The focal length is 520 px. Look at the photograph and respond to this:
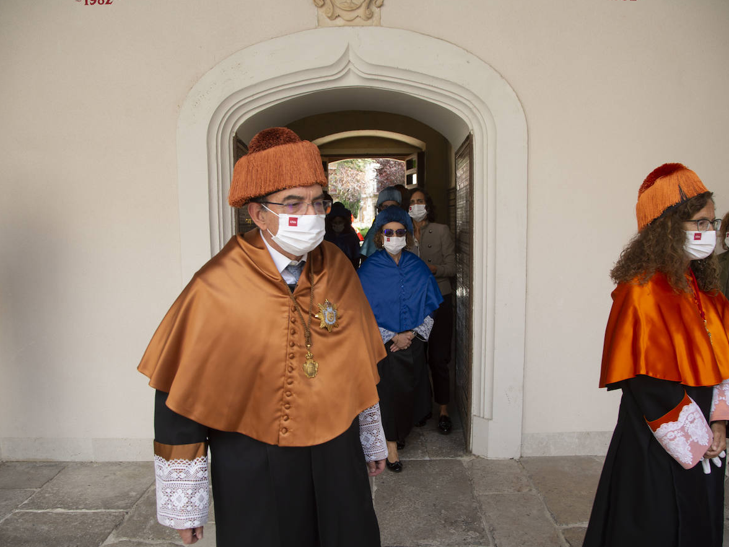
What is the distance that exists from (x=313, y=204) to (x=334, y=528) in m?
1.09

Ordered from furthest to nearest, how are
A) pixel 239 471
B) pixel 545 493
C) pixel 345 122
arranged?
pixel 345 122 → pixel 545 493 → pixel 239 471

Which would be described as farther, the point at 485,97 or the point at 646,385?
the point at 485,97

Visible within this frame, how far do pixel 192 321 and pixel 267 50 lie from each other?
251 cm

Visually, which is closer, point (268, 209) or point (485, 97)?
point (268, 209)

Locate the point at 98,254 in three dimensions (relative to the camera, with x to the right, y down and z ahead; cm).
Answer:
(-189, -14, 375)

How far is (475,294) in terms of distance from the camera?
382 centimetres

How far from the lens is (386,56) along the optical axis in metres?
3.52

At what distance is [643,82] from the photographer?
3.58 meters

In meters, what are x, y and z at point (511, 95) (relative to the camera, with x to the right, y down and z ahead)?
(1.00, -1.22, 3.54)

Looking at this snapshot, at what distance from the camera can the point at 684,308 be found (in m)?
1.96

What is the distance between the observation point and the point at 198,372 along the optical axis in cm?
162

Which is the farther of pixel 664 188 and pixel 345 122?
pixel 345 122

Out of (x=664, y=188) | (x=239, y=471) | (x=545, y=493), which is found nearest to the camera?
(x=239, y=471)

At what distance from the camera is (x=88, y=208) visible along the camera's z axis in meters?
3.71

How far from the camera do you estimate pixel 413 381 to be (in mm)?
3842

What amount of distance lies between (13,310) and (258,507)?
3.10 meters

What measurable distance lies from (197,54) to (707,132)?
3579 millimetres

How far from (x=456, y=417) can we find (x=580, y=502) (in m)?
1.62

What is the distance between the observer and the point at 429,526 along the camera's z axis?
3020mm

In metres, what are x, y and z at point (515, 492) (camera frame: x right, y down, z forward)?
(0.98, 1.43, 3.38)

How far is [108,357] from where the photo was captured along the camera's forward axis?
3.82m

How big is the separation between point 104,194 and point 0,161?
76 centimetres
